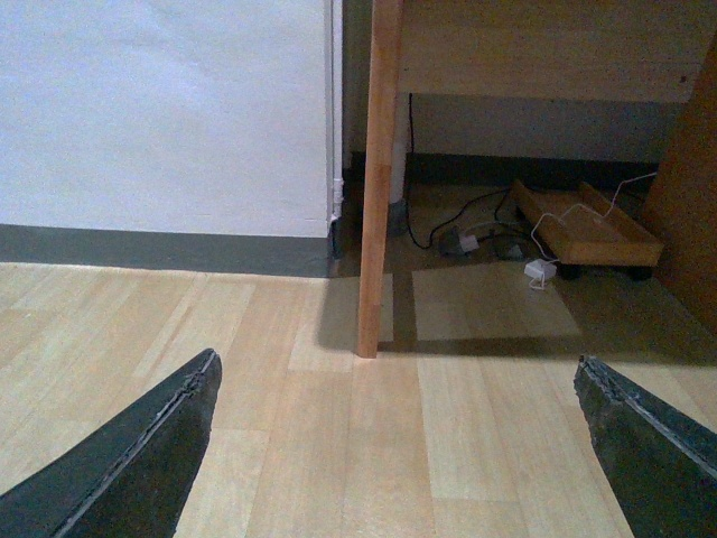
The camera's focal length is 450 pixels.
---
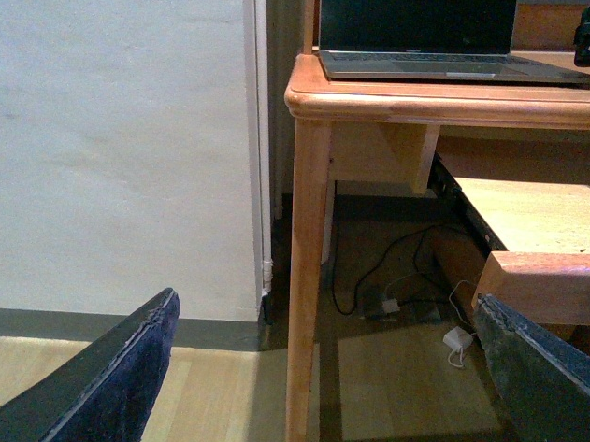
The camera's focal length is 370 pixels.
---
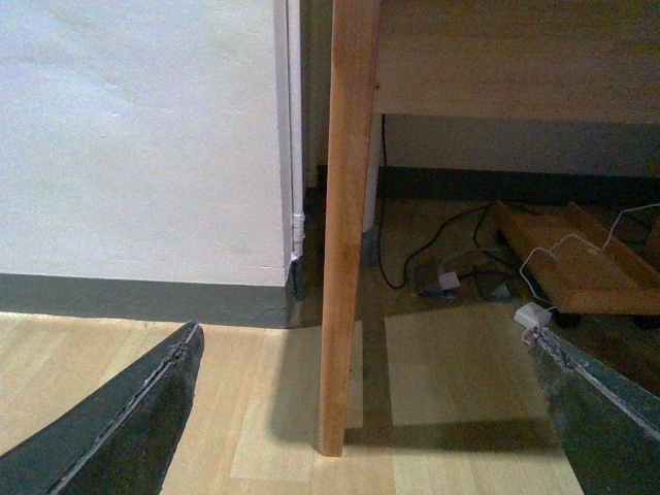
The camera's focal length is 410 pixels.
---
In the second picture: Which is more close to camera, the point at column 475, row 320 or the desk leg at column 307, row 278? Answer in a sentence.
Pretty sure it's the point at column 475, row 320.
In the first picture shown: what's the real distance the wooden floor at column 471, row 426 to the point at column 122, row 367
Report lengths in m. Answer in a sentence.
The distance is about 0.631 m.
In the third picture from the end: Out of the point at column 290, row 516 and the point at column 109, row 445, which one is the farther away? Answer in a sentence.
The point at column 290, row 516 is further away.
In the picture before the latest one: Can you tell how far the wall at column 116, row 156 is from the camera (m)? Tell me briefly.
0.714 m, roughly.
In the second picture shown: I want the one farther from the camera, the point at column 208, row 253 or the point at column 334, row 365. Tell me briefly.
Probably the point at column 334, row 365.
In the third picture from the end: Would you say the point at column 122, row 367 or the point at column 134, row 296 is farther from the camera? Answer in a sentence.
The point at column 134, row 296 sits farther back.
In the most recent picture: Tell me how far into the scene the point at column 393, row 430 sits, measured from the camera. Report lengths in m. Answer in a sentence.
That's 0.699 m.
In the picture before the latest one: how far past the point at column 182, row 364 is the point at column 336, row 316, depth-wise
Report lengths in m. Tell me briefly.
Around 0.176 m, I think.
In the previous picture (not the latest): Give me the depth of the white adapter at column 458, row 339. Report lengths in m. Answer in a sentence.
The camera is 1.034 m from the white adapter at column 458, row 339.
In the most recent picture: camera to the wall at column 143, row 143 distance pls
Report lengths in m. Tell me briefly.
Around 0.689 m.
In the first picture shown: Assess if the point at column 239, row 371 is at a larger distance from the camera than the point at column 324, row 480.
Yes.
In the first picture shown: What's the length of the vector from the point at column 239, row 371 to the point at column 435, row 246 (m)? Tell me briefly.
roughly 0.667 m
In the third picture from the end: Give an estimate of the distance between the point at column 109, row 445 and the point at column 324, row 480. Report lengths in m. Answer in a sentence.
I'd say 0.631 m.
